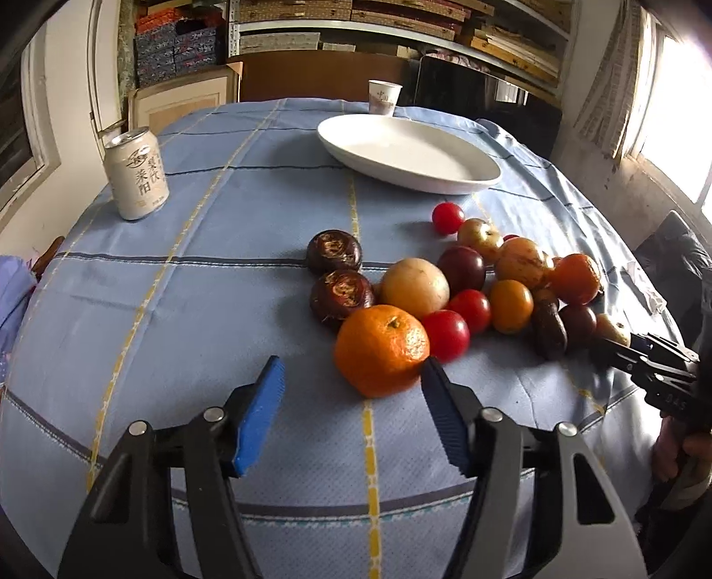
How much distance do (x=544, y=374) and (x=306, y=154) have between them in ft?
1.189

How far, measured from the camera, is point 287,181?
0.920 ft

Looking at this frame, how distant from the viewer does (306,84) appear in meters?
1.037

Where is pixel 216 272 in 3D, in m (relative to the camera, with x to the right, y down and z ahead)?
(-0.102, -0.016, 0.188)

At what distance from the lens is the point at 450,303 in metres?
0.170

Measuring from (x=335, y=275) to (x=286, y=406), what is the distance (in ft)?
0.279

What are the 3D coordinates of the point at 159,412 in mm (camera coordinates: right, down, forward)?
(-108, 66, 114)

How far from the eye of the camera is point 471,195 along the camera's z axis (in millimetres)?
312

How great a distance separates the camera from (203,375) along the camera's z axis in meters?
0.135

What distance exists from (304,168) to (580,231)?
41.1 cm

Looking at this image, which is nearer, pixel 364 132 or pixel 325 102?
pixel 364 132

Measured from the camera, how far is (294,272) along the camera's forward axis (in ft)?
0.639

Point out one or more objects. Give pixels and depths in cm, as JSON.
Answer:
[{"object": "mandarin", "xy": [383, 349], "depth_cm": 11.7}]

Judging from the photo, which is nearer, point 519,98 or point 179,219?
point 179,219

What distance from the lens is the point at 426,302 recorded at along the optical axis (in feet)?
0.537

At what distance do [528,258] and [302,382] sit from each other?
0.179 m

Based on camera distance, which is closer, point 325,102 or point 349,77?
point 325,102

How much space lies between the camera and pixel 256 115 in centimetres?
46.4
